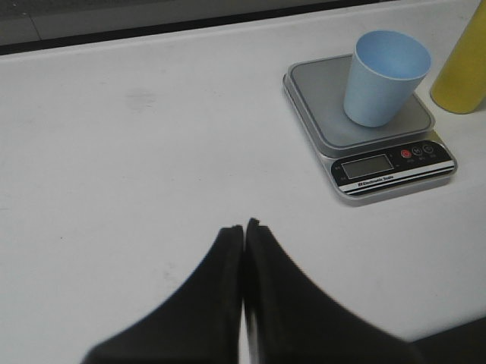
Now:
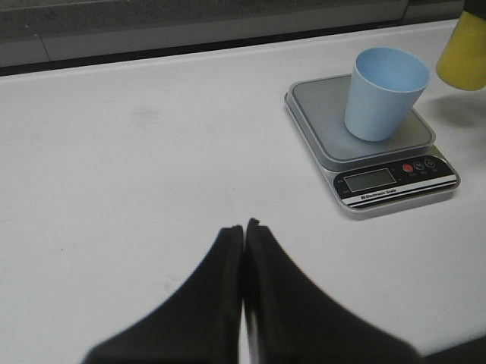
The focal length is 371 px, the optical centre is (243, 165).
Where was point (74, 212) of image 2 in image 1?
[71, 200]
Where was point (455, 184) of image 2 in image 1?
[452, 170]
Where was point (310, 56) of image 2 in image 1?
[310, 33]
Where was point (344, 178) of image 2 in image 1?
[342, 165]
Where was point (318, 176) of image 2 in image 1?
[316, 162]
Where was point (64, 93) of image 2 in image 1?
[56, 74]
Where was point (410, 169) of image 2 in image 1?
[408, 155]
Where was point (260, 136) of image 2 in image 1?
[257, 119]
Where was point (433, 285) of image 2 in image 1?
[427, 272]
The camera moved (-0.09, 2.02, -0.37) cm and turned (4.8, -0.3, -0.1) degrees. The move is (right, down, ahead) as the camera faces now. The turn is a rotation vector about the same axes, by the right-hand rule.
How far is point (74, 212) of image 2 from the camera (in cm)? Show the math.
Same point in image 1: (71, 200)
Lens distortion: small
Corrected for the turn = (71, 200) rotated by (-4.8, 0.3, 0.1) degrees = (71, 231)
Shift in y = 231 − 212 = 19 px
Pixels from centre = 231 − 165 = 66 px
Depth = (focal length × move down − pixels from centre × move ahead) / shift = (371 × 2.02 − 66 × (-0.37)) / 19 = (749.42 − (-24.42)) / 19 = 773.84 / 19 = 40.7 cm
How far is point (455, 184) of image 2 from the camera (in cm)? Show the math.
Same point in image 1: (452, 170)
Lens distortion: small
Corrected for the turn = (452, 170) rotated by (-4.8, 0.3, 0.1) degrees = (456, 202)
Shift in y = 202 − 184 = 18 px
Pixels from centre = 202 − 165 = 37 px
Depth = (focal length × move down − pixels from centre × move ahead) / shift = (371 × 2.02 − 37 × (-0.37)) / 18 = (749.42 − (-13.69)) / 18 = 763.11 / 18 = 42.4 cm
